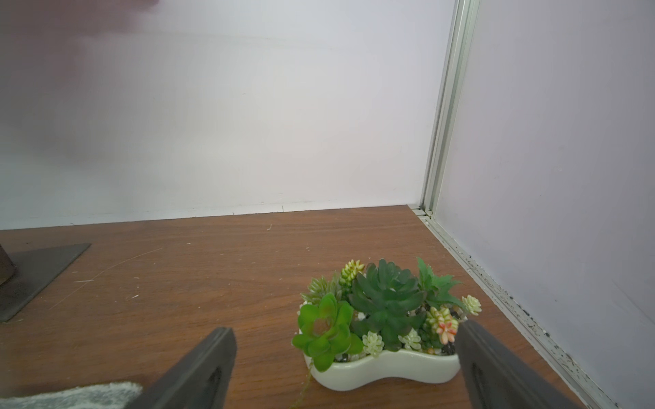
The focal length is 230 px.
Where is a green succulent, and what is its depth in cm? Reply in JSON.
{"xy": [326, 338], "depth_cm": 17.7}
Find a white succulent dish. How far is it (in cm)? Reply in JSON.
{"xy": [426, 368], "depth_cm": 18.8}
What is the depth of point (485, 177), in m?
0.397
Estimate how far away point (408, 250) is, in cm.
38.1
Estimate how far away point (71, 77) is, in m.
0.373
